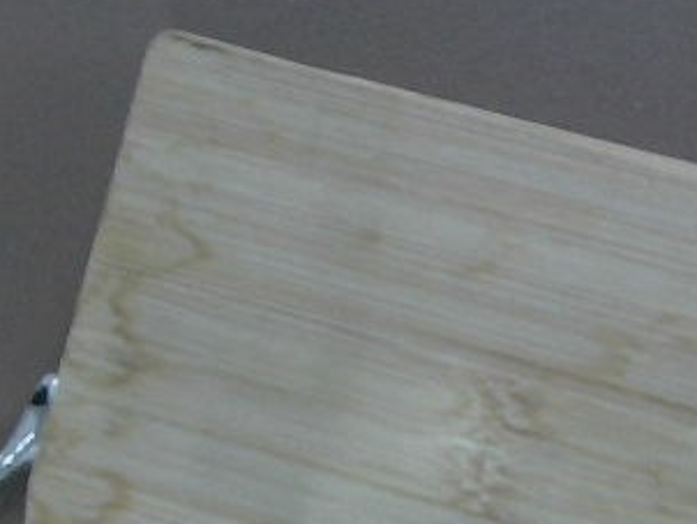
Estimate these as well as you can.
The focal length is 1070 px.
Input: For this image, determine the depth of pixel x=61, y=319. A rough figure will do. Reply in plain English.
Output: In camera coordinates, pixel x=61, y=319 has a depth of 21 centimetres.
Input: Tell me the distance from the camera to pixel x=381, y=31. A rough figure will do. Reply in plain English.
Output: By my estimate, pixel x=381, y=31 is 20 centimetres from the camera.
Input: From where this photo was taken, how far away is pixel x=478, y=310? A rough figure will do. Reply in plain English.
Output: The z-distance from the camera to pixel x=478, y=310 is 18 centimetres.
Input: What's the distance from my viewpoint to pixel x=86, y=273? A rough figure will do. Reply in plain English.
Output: Along the camera's viewing axis, pixel x=86, y=273 is 19 centimetres out.
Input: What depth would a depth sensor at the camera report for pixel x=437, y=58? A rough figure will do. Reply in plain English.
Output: Relative to the camera, pixel x=437, y=58 sits at a depth of 20 centimetres.
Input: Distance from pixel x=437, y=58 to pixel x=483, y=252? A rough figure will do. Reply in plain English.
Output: Pixel x=483, y=252 and pixel x=437, y=58 sit about 4 centimetres from each other.
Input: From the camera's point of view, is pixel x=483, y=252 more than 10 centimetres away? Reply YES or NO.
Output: YES
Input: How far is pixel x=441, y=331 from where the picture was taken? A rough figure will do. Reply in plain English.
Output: Pixel x=441, y=331 is at a depth of 18 centimetres.
